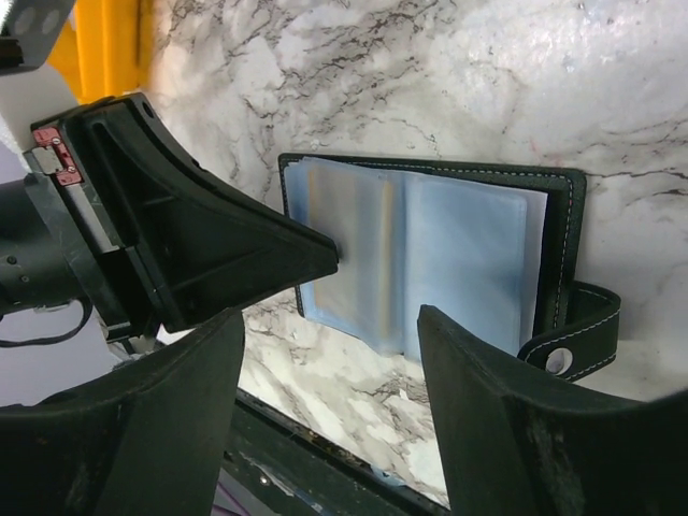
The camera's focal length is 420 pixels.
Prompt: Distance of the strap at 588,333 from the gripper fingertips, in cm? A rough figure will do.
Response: about 8cm

